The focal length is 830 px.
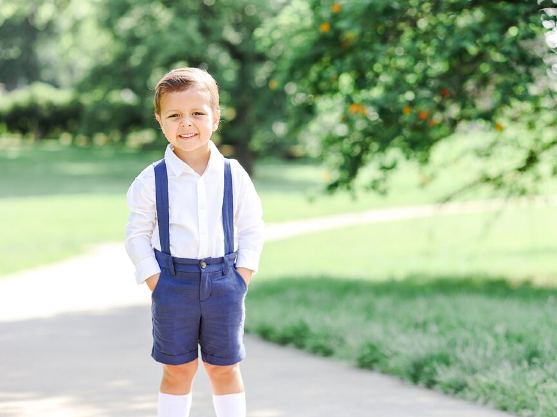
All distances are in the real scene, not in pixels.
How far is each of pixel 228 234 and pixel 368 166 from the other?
6.22 meters

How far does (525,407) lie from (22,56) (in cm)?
6723

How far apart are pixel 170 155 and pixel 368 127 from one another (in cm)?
522

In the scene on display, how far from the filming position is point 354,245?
15.4m

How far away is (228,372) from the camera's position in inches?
144

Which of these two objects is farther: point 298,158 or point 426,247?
point 298,158

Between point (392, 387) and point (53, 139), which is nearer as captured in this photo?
point (392, 387)

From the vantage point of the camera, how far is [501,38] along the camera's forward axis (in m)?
7.56

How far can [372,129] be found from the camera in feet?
27.7

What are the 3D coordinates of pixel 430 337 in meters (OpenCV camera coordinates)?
(1.08, 0.92, 5.90)

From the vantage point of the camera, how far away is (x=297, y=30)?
919 cm

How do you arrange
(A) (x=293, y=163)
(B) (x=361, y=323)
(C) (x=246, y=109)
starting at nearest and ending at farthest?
1. (B) (x=361, y=323)
2. (C) (x=246, y=109)
3. (A) (x=293, y=163)

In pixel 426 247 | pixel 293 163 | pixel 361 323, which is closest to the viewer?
pixel 361 323

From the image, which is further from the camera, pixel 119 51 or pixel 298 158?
pixel 298 158

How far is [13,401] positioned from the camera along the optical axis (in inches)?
195

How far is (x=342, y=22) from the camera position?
7.72 m

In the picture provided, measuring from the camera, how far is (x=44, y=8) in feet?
57.0

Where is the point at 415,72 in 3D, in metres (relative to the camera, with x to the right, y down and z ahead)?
(1.32, -1.32, 8.02)

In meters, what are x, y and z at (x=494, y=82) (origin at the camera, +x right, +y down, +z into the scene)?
(2.24, -1.31, 8.61)

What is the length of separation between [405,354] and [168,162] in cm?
261

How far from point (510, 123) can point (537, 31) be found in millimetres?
2032

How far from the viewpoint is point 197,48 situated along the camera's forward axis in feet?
92.1

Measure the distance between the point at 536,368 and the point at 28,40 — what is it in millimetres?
63946
